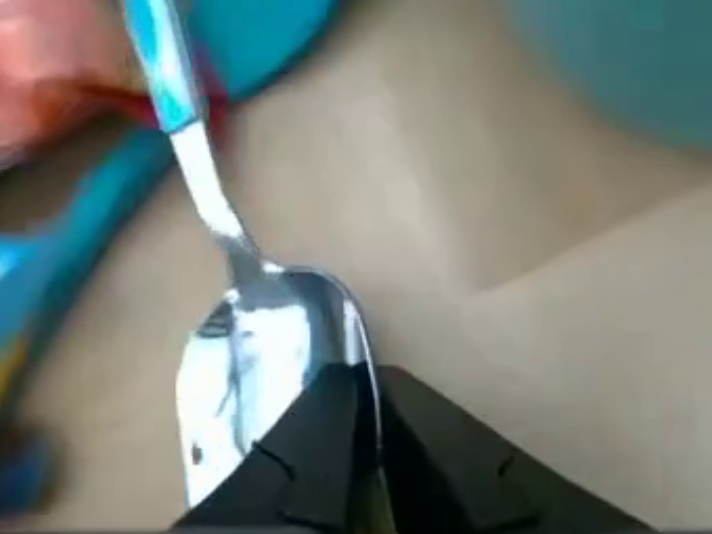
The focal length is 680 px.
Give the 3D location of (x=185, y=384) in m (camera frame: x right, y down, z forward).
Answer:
(-0.029, 0.020, 0.112)

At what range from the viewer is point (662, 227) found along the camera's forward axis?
10.5 centimetres

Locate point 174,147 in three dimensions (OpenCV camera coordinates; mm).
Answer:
(-34, -22, 124)

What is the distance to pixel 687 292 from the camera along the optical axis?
0.102m

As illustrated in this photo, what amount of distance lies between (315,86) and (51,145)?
0.177ft

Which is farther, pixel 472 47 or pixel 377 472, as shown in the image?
pixel 472 47

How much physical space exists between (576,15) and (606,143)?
24 millimetres

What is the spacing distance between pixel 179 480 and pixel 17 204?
7.0 centimetres

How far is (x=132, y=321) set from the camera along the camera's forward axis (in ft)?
0.402

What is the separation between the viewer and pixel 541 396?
104 millimetres

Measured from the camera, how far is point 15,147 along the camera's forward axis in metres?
0.124

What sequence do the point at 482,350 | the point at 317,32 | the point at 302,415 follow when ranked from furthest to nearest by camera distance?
the point at 317,32, the point at 482,350, the point at 302,415

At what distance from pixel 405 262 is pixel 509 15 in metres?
0.047

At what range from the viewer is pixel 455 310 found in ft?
0.361

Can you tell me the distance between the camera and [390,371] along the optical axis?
0.102 m

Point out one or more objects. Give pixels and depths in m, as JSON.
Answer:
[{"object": "spoon", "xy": [250, 348], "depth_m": 0.107}]

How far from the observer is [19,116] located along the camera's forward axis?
12.3cm

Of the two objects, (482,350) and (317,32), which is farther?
(317,32)
